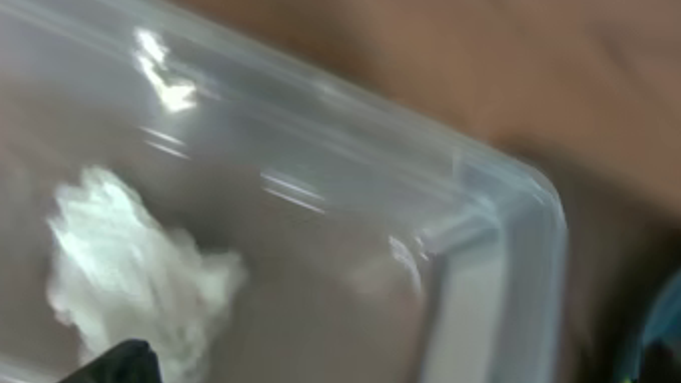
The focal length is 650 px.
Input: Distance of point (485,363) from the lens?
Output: around 26.5 cm
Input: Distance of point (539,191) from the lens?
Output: around 26.5 cm
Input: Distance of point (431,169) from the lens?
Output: around 28.6 cm
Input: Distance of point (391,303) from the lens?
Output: around 33.3 cm
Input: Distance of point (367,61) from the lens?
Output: around 37.3 cm
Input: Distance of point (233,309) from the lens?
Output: around 30.9 cm
